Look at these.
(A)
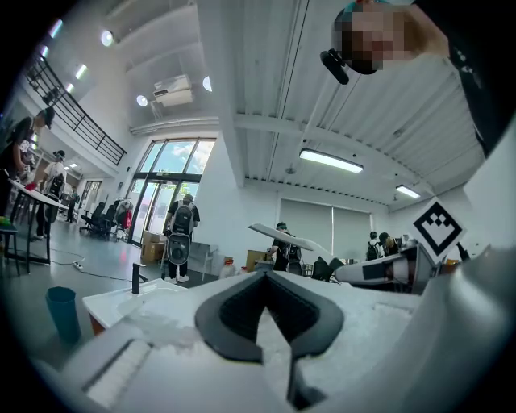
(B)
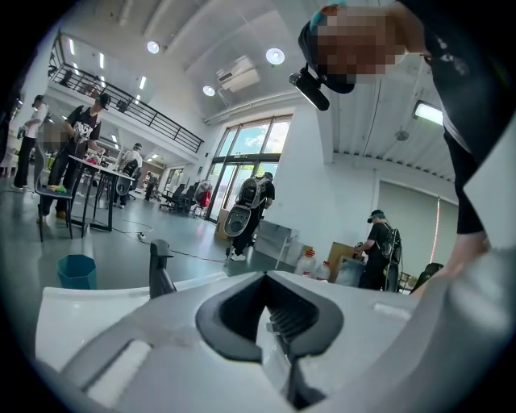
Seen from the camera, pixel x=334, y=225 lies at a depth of 220 centimeters.
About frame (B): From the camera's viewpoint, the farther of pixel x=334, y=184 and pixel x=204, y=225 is pixel x=204, y=225.
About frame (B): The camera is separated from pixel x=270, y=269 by 188 centimeters.
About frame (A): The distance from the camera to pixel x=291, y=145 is 199 centimeters.
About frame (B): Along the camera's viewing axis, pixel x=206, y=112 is 518 centimeters out.
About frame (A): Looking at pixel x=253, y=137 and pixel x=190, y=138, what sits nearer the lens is pixel x=253, y=137.
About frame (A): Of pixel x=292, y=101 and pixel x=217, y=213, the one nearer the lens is pixel x=292, y=101.
